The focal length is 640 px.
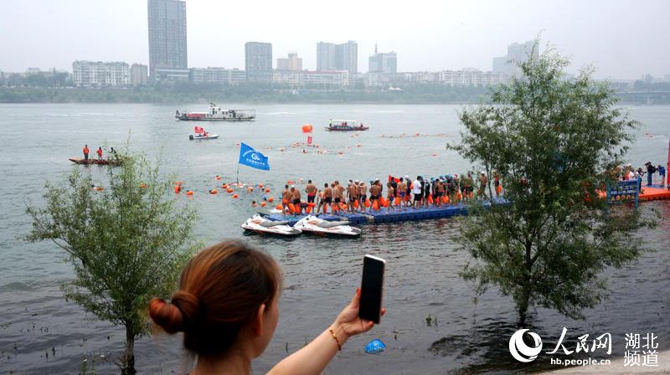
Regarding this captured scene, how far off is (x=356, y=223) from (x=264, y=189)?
47.6ft

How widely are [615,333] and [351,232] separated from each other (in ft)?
43.0

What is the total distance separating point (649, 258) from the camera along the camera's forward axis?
24.3 m

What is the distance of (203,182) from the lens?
158 feet

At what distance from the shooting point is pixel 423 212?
31.9 meters

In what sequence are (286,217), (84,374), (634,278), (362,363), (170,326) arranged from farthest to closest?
(286,217)
(634,278)
(362,363)
(84,374)
(170,326)

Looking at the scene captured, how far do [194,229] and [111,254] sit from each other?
60.6 ft

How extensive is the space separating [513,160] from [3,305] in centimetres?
1669

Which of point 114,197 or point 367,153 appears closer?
point 114,197

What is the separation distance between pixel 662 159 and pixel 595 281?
5923cm

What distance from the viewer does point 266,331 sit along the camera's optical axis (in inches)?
104

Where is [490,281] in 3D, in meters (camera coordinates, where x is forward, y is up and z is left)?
(16.61, -2.46, -4.06)

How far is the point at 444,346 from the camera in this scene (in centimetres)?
1669

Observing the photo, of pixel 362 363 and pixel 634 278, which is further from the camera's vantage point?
pixel 634 278

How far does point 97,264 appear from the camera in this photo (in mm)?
14047

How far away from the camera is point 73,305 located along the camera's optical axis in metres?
20.4

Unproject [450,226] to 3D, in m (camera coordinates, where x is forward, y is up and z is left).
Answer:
(30.17, -1.85, -5.50)

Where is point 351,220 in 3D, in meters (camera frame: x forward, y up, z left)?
(30.66, -1.59, -0.79)

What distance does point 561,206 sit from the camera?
1478 cm

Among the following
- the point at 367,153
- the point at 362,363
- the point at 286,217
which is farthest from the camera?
the point at 367,153

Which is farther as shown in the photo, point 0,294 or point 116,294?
point 0,294

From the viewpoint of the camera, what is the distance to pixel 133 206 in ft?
46.3

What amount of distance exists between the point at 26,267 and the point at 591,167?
2139cm
